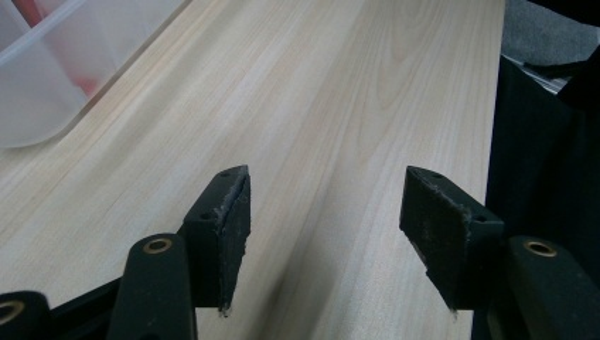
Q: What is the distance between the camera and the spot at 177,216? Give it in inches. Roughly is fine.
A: Approximately 5 in.
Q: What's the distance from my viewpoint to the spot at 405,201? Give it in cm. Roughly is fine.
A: Somewhere near 10 cm.
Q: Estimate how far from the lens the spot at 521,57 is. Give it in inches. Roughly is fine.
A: Somewhere near 50 in.
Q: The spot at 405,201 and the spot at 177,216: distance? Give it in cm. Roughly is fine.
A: Just about 10 cm.
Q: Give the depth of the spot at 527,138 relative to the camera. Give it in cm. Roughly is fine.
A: Estimated at 28 cm.
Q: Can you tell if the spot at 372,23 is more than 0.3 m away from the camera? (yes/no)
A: No.
